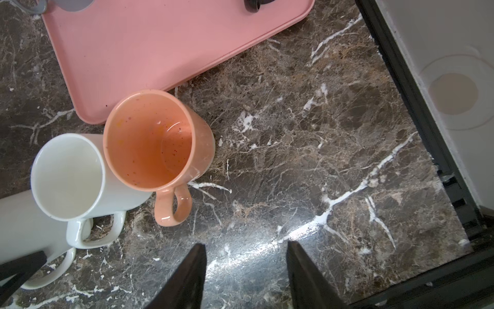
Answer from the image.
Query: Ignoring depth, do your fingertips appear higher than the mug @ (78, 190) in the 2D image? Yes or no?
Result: no
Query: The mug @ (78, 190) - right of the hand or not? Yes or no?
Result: no
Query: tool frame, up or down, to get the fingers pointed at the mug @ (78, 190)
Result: down
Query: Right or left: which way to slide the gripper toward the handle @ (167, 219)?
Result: left
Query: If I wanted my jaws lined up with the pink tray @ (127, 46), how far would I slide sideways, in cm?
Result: 17.9 cm to the left
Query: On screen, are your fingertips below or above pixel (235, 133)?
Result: below
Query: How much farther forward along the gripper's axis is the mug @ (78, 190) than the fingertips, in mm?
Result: 102 mm
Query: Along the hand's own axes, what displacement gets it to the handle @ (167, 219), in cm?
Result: 7.3 cm to the left, then 3.8 cm down, then 5.7 cm forward
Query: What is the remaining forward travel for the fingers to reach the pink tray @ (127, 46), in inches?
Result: 9.6 in
